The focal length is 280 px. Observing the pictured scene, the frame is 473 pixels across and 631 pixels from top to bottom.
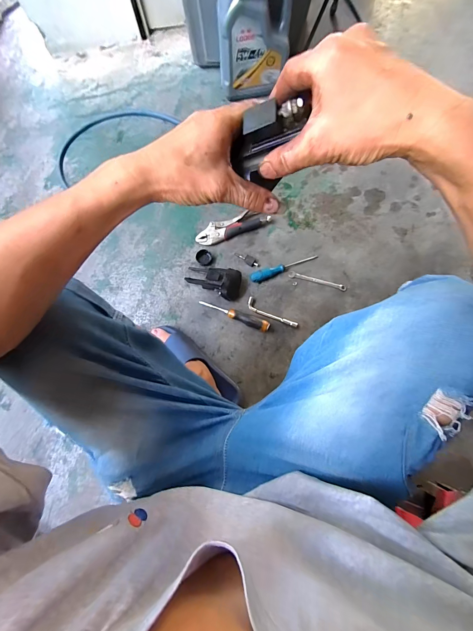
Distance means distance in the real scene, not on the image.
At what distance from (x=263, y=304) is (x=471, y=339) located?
0.536m

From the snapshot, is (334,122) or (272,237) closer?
(334,122)

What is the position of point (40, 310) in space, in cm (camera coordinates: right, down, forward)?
(-18.5, -0.5, 26.2)

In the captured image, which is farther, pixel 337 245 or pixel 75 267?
pixel 337 245

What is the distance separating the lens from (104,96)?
38.42 inches

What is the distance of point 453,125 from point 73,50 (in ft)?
4.643

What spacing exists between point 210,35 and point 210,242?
2.023 ft

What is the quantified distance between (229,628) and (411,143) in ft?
1.082

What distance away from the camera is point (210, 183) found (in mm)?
250

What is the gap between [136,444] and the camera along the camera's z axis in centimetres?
35.3

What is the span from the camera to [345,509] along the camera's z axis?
10.58 inches

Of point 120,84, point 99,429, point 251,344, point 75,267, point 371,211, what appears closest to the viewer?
point 75,267

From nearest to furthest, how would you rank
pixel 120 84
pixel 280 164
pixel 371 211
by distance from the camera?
pixel 280 164 → pixel 371 211 → pixel 120 84

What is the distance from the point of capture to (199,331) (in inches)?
29.19

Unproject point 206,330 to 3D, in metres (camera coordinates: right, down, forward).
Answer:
(-0.080, 0.039, 0.741)

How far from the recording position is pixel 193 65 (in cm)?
93.4

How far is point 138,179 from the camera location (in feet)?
0.774

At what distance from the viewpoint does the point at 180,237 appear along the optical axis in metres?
0.805

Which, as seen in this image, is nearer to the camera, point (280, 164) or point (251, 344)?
point (280, 164)

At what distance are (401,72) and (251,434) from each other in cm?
36.4

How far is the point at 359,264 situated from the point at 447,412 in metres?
0.588

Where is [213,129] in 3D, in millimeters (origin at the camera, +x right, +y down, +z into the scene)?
(-20, -161, 242)

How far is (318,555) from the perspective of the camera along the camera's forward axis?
9.21 inches
